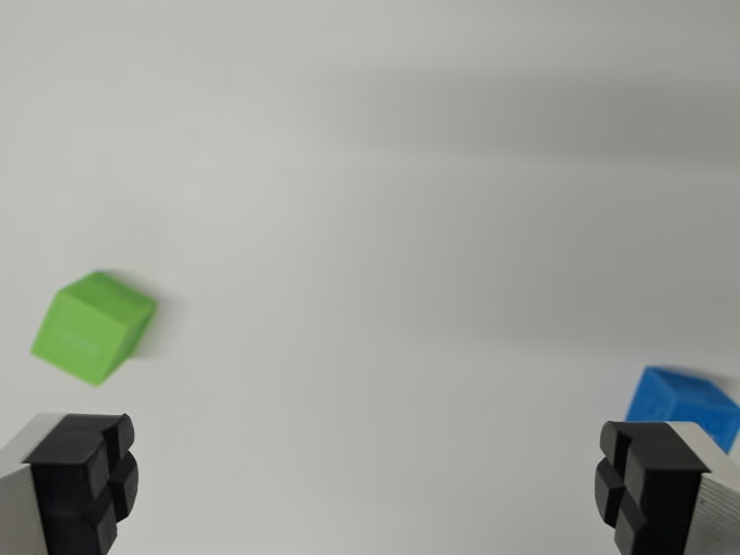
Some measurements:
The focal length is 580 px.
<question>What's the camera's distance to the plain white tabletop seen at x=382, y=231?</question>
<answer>44.2cm</answer>
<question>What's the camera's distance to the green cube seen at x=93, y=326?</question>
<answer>41.3cm</answer>
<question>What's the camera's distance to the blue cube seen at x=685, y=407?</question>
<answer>41.5cm</answer>
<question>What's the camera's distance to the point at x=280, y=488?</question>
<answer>50.4cm</answer>
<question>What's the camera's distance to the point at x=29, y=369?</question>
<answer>48.2cm</answer>
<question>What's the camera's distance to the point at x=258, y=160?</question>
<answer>43.1cm</answer>
